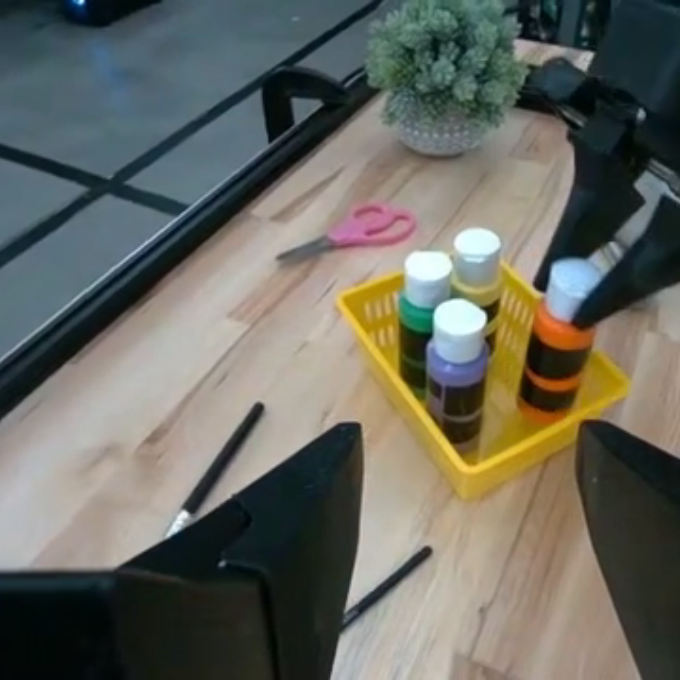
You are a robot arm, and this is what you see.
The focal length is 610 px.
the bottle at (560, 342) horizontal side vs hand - right
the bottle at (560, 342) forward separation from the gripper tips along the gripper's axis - 19.8 cm
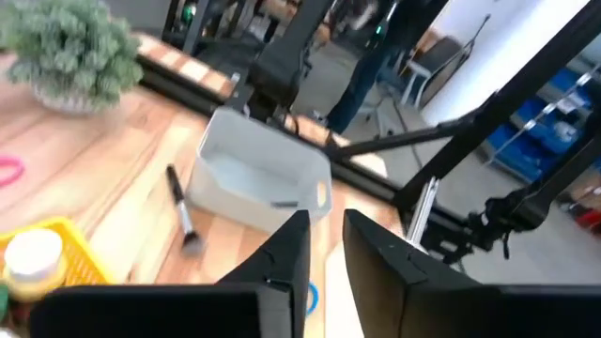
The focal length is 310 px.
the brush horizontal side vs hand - left
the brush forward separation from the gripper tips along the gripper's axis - 21.8 cm
